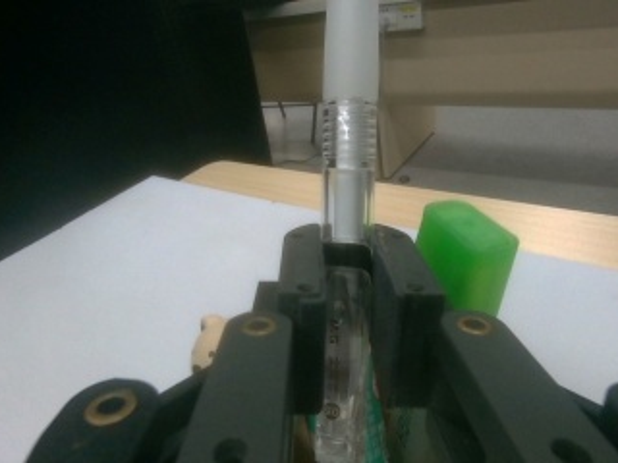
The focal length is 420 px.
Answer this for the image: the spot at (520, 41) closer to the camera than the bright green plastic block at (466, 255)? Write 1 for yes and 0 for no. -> 0
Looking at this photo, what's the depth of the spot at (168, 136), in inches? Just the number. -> 40.2
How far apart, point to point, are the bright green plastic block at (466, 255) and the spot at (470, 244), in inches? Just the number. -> 0.1
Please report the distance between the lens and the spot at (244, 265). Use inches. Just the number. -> 12.7
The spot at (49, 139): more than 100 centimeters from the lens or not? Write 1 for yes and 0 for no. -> 0
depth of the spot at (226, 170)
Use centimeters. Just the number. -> 53.2
